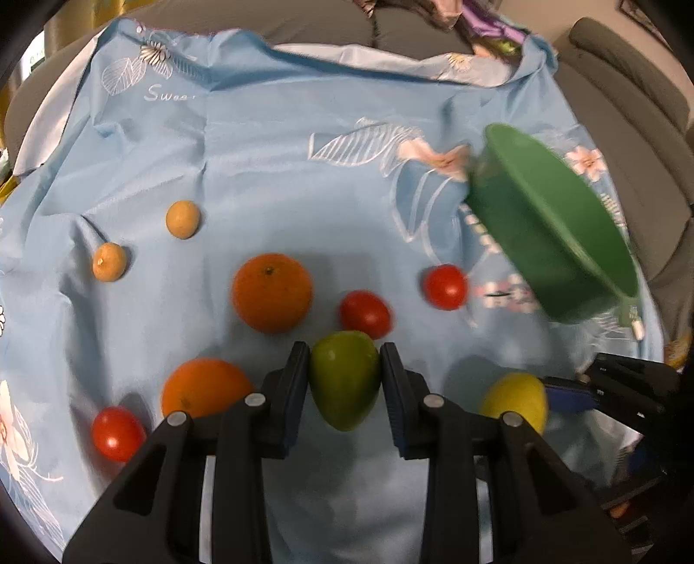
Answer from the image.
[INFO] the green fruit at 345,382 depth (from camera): 4in.
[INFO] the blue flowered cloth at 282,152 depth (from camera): 7in.
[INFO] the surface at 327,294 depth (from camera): 6in.
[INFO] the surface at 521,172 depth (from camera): 9in.
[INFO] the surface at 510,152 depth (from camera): 9in.
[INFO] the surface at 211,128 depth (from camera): 9in.
